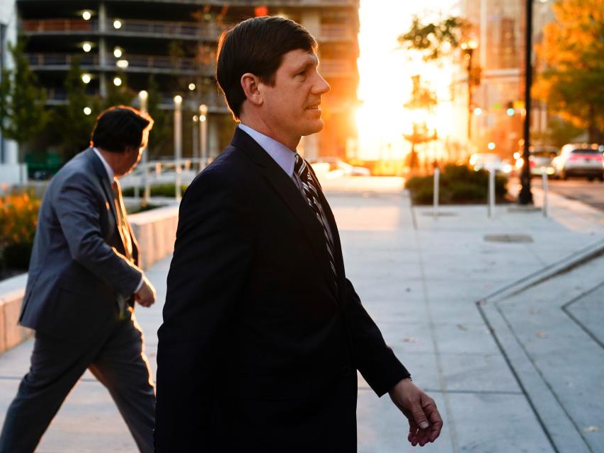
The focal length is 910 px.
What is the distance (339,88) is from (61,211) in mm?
76193

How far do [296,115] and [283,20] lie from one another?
259mm

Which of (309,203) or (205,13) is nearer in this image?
(309,203)

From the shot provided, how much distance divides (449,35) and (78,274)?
30.1 m

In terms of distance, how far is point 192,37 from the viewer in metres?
70.3

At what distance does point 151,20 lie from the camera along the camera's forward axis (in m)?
77.1

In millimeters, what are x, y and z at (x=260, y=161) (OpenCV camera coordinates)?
(-107, -166, 2345)

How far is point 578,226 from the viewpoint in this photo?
15.4 meters

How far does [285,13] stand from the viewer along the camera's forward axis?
235ft

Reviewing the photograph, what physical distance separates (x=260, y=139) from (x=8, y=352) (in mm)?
5290

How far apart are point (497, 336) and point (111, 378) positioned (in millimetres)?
4264

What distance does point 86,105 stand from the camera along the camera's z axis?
54805 mm

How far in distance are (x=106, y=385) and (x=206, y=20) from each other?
135 ft

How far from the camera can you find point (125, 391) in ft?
13.8

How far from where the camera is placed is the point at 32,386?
4.11 meters

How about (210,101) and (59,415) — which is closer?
(59,415)

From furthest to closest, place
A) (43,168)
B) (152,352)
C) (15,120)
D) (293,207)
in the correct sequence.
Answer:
1. (43,168)
2. (15,120)
3. (152,352)
4. (293,207)

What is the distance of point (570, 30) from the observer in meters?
58.5

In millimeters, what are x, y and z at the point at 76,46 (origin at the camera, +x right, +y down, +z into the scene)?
(-18396, -14725, 74774)

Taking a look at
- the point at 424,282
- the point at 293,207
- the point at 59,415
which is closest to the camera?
the point at 293,207

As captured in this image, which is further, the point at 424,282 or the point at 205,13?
the point at 205,13

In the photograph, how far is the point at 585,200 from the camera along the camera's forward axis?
934 inches

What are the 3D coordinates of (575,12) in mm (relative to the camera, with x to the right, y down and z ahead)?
(17437, -13665, 58026)
